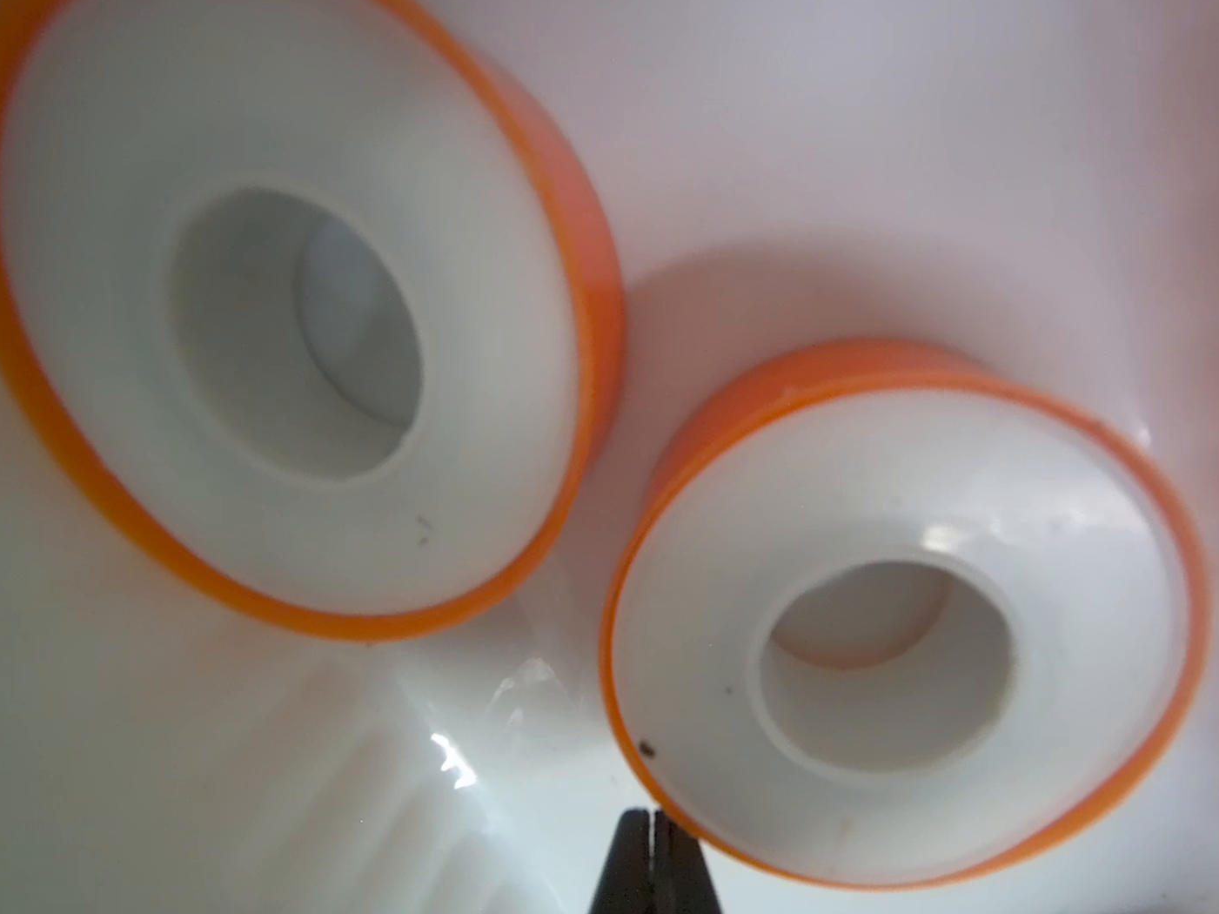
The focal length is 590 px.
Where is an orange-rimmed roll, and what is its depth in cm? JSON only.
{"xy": [867, 475], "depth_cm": 6.2}
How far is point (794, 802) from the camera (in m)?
0.08
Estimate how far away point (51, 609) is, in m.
0.08
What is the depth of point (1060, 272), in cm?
7.2
